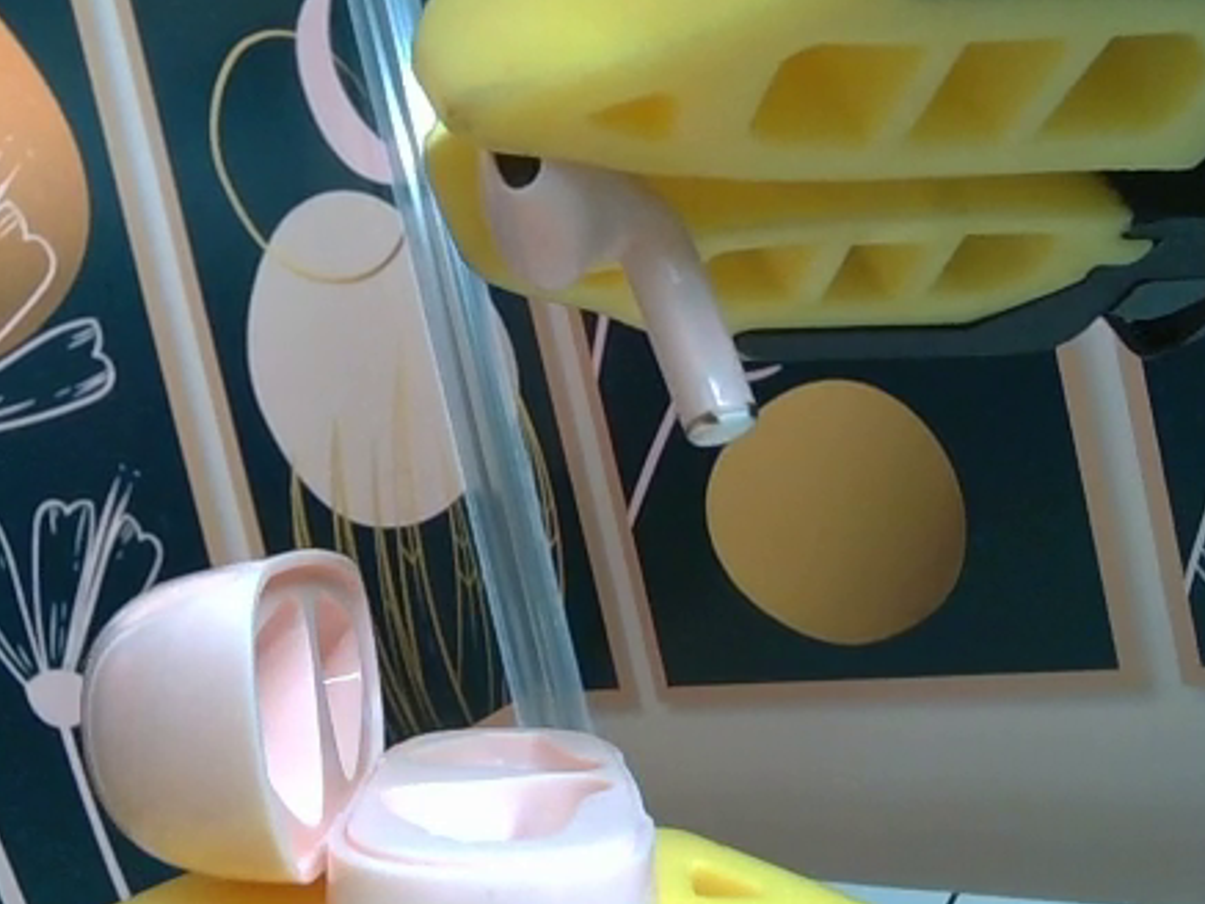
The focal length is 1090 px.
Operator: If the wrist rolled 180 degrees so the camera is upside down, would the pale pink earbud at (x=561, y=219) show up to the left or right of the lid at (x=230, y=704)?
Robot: left
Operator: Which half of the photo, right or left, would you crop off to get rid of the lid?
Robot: left
